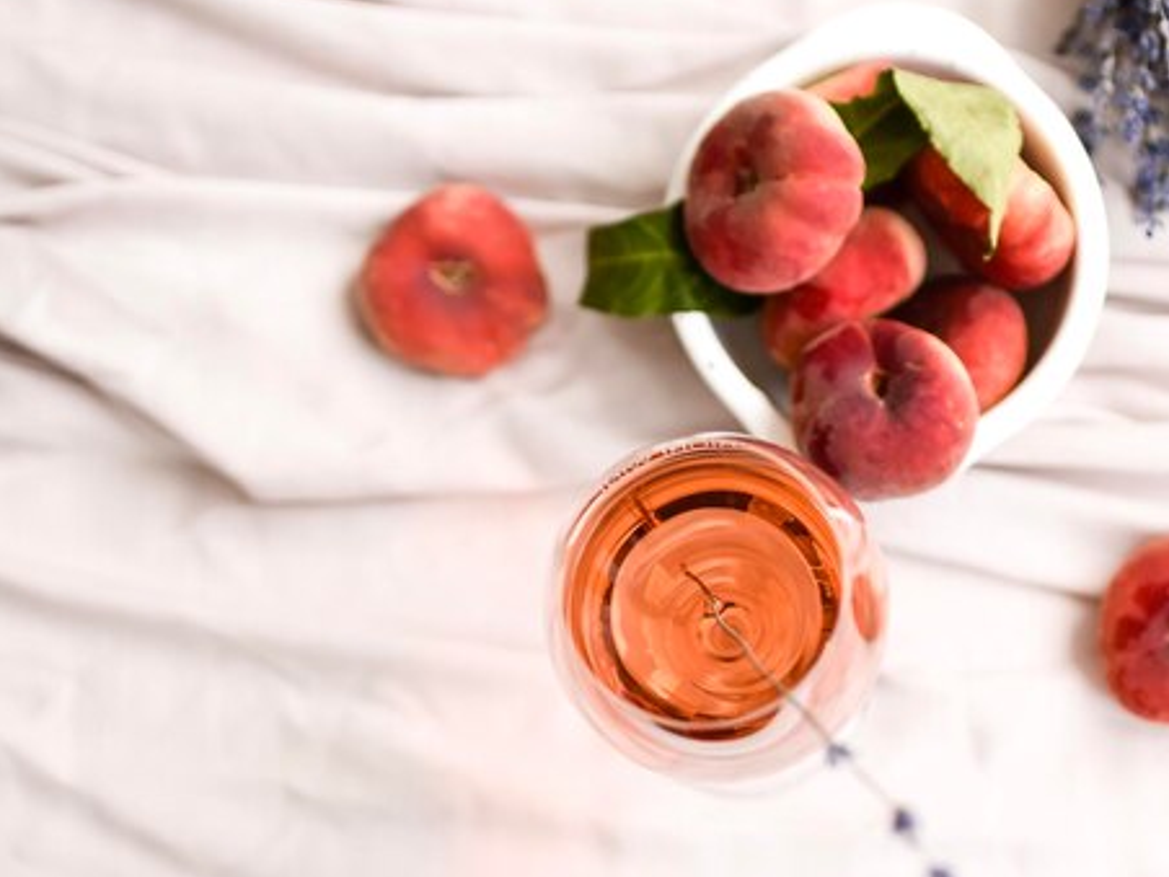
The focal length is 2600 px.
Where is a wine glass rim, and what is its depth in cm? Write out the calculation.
Location: (660, 459)
Opposite edges: (658, 725), (740, 433)
Apparent size = √((740 − 658)² + (725 − 433)²) = 303 px
Real size ≈ 8.0 cm
Distance = focal length × real size / apparent size = 2600 × 8.0 / 303 = 68.6 cm
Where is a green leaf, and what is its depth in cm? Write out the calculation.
Location: (968, 135)
Opposite edges: (909, 71), (1004, 210)
Apparent size = √((1004 − 909)² + (210 − 71)²) = 168 px
Real size ≈ 4.5 cm
Distance = focal length × real size / apparent size = 2600 × 4.5 / 168 = 69.6 cm
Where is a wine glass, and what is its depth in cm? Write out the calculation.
Location: (717, 609)
Opposite edges: (704, 435), (733, 782)
Apparent size = √((733 − 704)² + (782 − 435)²) = 348 px
Real size ≈ 9.4 cm
Distance = focal length × real size / apparent size = 2600 × 9.4 / 348 = 70.2 cm
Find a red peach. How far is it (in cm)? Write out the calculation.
Location: (772, 192)
Opposite edges: (730, 288), (813, 94)
Apparent size = √((813 − 730)² + (288 − 94)²) = 211 px
Real size ≈ 5.6 cm
Distance = focal length × real size / apparent size = 2600 × 5.6 / 211 = 69.0 cm
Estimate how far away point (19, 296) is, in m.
0.782
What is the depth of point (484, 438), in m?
0.778
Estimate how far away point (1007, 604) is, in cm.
78.0
